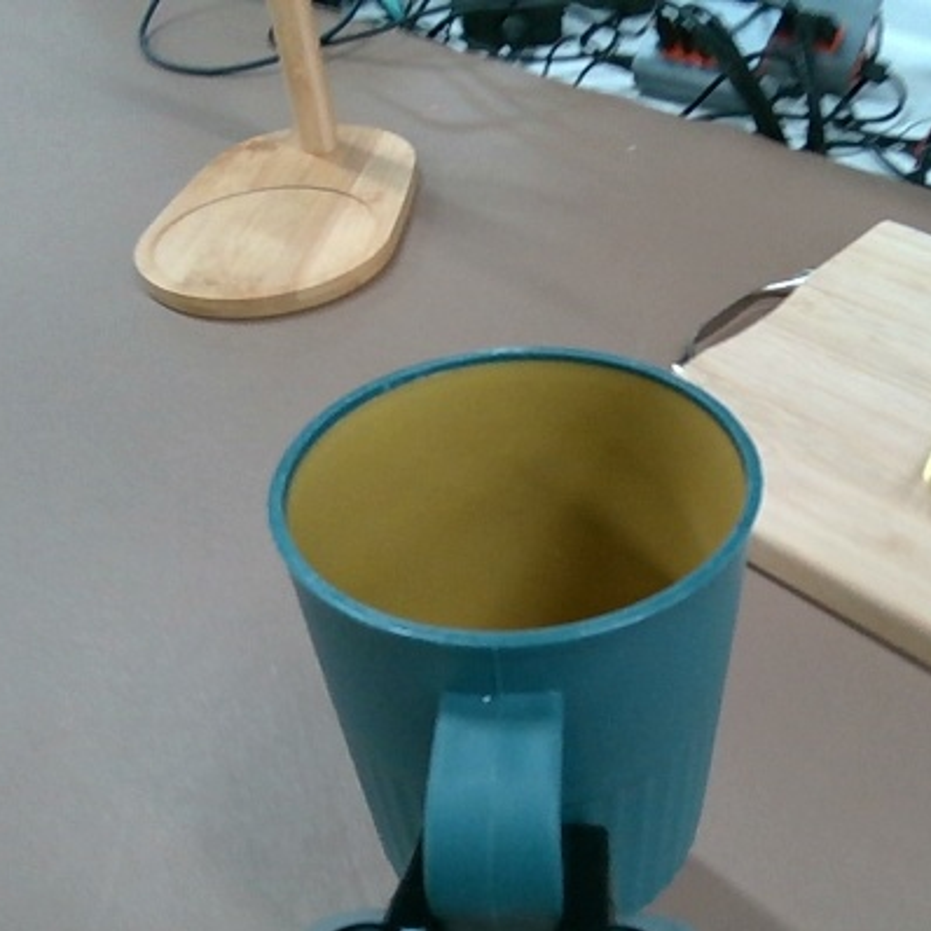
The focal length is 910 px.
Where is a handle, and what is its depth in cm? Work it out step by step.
Pixel: (497, 796)
Edges: (422, 873), (562, 873)
Size in pixels = 562 - 422 = 140 px
True size: about 1.8 cm
Distance from the camera = focal length * true size / size in pixels = 910 * 1.8 / 140 = 11.7 cm
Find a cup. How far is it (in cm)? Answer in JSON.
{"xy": [515, 609], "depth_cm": 20.5}
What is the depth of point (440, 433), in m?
0.176
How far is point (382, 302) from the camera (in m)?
0.458
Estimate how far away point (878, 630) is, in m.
0.304
